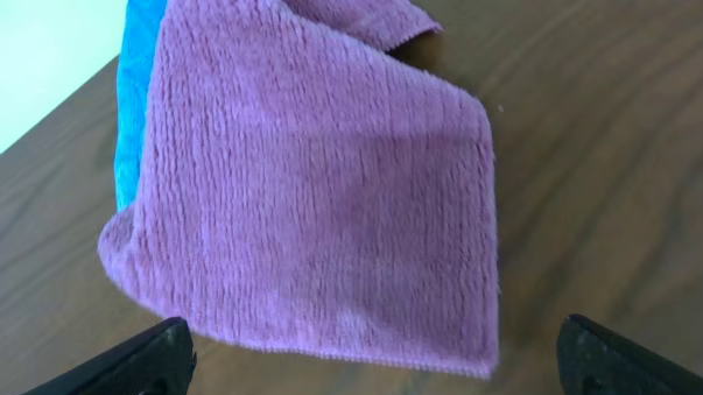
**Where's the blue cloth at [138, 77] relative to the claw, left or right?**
Left.

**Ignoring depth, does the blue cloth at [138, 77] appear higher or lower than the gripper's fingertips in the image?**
Higher.

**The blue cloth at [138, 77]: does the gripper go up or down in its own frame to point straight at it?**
Up.

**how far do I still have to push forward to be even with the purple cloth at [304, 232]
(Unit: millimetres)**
83 millimetres.

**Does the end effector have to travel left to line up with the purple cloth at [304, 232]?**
Yes.

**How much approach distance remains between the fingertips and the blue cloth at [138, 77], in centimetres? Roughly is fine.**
16 centimetres.

